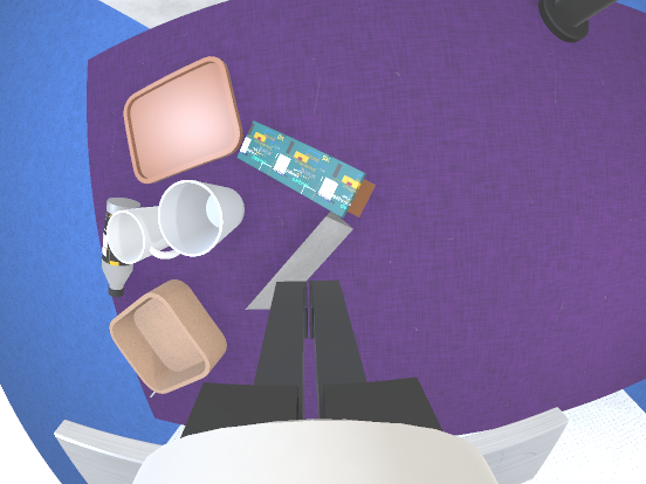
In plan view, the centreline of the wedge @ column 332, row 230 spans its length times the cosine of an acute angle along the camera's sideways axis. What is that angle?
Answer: 50 deg
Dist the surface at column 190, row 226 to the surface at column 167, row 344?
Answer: 250 mm
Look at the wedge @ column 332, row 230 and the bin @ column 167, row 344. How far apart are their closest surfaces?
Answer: 102 mm
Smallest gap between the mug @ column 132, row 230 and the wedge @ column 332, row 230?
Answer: 120 mm
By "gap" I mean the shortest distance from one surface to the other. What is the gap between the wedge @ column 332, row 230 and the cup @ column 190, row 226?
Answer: 76 mm
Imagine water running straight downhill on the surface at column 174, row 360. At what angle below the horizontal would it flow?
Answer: 0 deg
